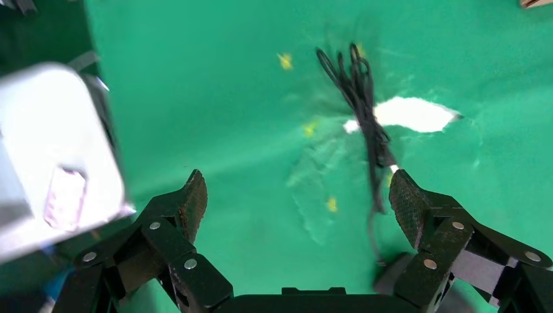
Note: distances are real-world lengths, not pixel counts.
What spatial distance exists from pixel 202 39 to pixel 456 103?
241 millimetres

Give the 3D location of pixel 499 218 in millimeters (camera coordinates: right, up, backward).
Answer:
(205, -54, -262)

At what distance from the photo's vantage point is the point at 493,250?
93 mm

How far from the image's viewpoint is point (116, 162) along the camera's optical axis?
0.27 m

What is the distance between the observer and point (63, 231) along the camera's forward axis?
0.878 ft

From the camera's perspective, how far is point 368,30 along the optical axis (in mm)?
260

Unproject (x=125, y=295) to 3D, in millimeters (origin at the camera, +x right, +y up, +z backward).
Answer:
(-51, -46, -95)

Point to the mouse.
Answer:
[392, 277]

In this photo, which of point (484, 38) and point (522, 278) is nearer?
point (522, 278)

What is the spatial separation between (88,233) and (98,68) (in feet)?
0.52

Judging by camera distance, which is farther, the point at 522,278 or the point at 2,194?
the point at 2,194

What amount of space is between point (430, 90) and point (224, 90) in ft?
0.62

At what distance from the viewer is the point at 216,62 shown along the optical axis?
26.3cm

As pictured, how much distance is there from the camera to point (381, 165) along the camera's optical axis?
0.861 ft

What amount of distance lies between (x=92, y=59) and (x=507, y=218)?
0.41 m

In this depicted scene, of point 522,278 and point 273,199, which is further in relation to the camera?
point 273,199

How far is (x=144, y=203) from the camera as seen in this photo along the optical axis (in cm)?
26.7

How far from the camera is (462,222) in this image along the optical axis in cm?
10.0
